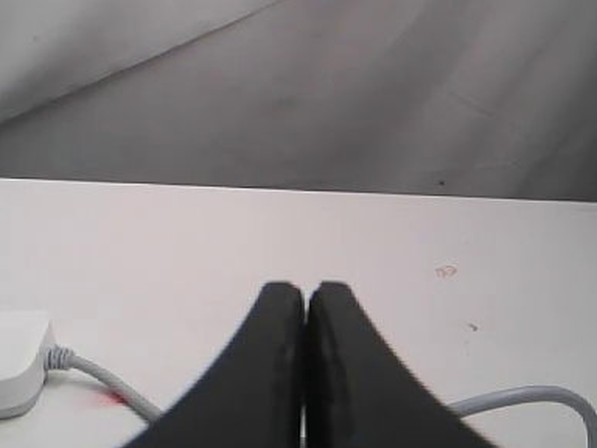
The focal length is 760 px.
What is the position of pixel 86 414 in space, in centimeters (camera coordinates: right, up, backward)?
(-12.1, -10.8, -44.8)

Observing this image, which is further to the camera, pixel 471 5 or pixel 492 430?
pixel 471 5

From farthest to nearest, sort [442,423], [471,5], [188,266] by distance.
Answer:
[471,5] > [188,266] > [442,423]

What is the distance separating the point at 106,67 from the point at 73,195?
0.30 m

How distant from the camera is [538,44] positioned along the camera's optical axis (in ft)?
2.92

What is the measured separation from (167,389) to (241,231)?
7.57 inches

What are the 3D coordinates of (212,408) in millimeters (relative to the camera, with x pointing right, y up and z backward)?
(-9, -19, -80)

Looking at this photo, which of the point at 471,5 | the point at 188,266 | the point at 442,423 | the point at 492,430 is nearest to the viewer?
the point at 442,423

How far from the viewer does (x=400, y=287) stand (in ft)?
1.84

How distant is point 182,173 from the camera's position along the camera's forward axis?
1.01 metres

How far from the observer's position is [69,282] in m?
0.57

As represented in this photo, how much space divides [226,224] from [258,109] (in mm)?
344

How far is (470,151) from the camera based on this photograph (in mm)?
959

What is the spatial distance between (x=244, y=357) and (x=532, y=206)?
62.6 centimetres

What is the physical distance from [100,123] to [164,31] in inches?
6.05

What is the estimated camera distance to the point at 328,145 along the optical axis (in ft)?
3.19

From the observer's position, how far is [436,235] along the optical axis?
24.75 inches

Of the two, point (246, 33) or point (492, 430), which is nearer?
point (492, 430)

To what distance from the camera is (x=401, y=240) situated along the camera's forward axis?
24.41 inches

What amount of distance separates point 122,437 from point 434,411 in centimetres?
38.2

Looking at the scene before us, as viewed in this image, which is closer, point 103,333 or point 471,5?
point 103,333

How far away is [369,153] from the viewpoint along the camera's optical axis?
97.1 centimetres

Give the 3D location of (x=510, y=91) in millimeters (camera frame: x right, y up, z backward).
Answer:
(256, 161, -918)
